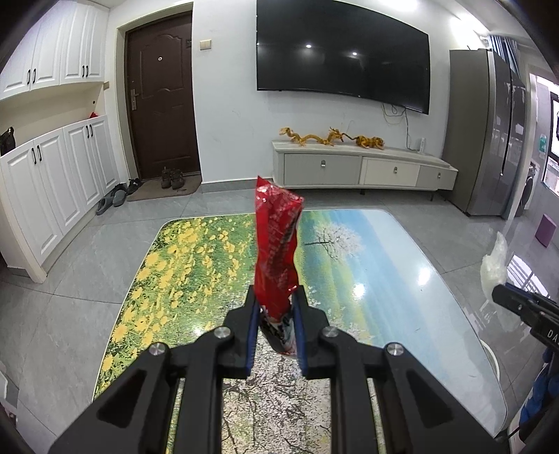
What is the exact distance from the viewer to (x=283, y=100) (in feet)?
4.549

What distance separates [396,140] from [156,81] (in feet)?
8.188

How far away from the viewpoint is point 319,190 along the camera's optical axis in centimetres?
173.1

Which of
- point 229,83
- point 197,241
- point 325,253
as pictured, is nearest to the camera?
point 325,253

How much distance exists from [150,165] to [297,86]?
72.65 inches

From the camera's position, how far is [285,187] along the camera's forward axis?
1.497m

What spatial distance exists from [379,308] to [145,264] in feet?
1.410

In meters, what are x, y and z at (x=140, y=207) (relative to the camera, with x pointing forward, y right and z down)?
(1.600, -1.190, -0.239)

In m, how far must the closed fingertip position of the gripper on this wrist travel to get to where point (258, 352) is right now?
0.158

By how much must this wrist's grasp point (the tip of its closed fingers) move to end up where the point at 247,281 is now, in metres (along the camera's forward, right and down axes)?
(0.211, -0.047, 0.040)

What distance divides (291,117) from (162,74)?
60.40 inches

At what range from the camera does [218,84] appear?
1.268 m

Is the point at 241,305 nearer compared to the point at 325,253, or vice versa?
the point at 241,305

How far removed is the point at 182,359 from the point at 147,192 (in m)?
2.195

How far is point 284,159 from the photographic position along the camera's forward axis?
1371 mm

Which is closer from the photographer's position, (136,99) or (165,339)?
(165,339)

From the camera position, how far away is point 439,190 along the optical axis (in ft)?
6.005

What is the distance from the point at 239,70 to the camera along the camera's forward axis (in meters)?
1.217

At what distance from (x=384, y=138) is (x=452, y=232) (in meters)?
1.006

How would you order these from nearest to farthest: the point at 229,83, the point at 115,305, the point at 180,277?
the point at 180,277 < the point at 115,305 < the point at 229,83

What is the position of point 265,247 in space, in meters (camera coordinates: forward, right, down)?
(0.104, -0.005, 0.006)

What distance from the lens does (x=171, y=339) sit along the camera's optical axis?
0.810 feet

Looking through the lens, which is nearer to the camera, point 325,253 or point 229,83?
point 325,253

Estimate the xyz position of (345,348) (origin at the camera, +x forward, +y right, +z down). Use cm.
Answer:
(7.1, 2.6, 4.3)

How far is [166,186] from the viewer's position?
74.39 inches

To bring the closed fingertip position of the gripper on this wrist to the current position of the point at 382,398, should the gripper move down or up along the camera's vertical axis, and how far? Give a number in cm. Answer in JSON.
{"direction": "down", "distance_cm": 2.5}

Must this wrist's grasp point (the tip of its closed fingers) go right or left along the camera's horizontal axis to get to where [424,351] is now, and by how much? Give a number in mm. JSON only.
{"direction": "right", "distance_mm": 207}
